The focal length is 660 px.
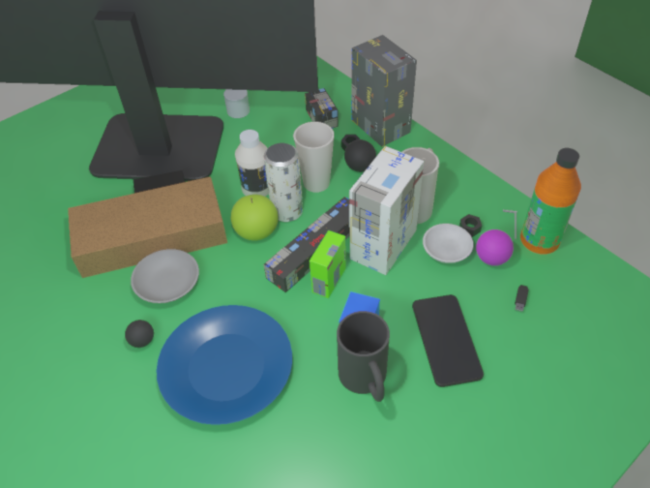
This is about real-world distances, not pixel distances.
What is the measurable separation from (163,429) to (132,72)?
557 millimetres

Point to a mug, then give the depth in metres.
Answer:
(363, 340), 0.914 metres

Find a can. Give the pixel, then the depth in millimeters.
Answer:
(284, 180), 1023 millimeters

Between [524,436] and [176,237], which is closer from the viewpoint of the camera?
[524,436]

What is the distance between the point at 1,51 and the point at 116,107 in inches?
9.91

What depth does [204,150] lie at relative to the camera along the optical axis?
1205 mm

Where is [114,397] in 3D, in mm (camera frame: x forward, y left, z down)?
(909, 286, 208)

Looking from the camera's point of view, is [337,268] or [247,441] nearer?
[247,441]

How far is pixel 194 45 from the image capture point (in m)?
1.047

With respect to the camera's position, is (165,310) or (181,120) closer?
(165,310)

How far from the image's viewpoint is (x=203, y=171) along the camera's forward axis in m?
1.170

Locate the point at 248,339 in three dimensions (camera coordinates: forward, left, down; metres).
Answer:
(0.955, 0.111, 0.137)

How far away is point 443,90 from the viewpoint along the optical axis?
238.4 cm

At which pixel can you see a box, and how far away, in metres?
(385, 209), 0.913 metres

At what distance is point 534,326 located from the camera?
0.956m

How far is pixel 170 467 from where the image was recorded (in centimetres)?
84.4

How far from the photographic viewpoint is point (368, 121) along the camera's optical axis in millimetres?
1210

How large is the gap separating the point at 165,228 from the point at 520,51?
6.365 ft

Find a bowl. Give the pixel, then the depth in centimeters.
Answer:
[164, 276], 103.3 centimeters

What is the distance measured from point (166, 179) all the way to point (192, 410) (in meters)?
0.418

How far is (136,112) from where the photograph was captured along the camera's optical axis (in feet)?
3.698
